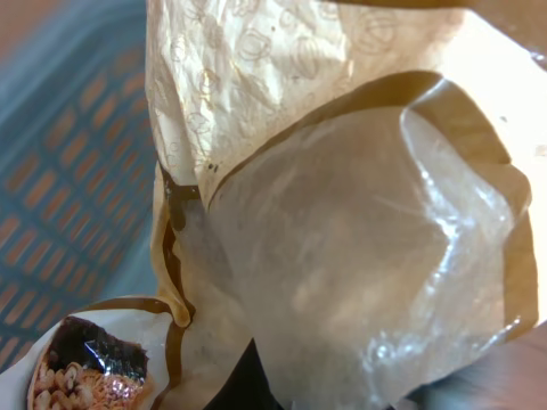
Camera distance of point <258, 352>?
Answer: 72 mm
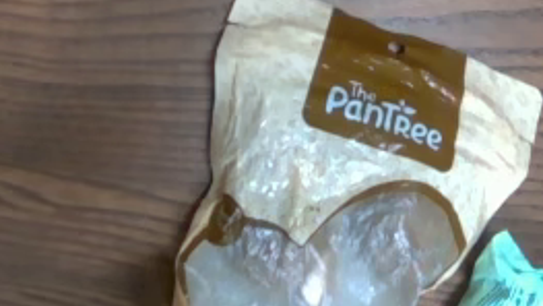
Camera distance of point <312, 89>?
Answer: 287 mm
